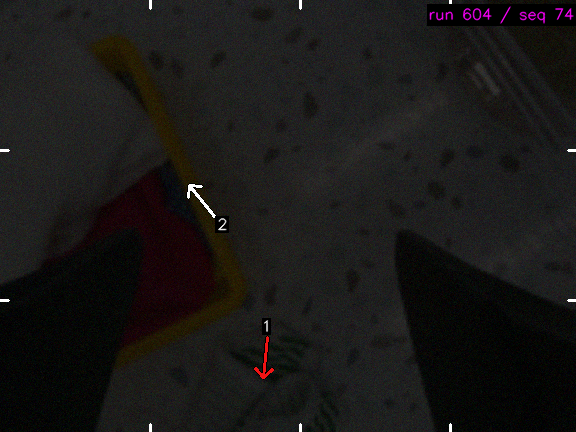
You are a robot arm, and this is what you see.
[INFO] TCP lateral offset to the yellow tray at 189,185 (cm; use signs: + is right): -7.1
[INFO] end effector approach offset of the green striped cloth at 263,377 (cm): 3.3
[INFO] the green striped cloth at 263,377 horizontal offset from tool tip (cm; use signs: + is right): -1.6
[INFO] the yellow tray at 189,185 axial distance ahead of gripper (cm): 13.8
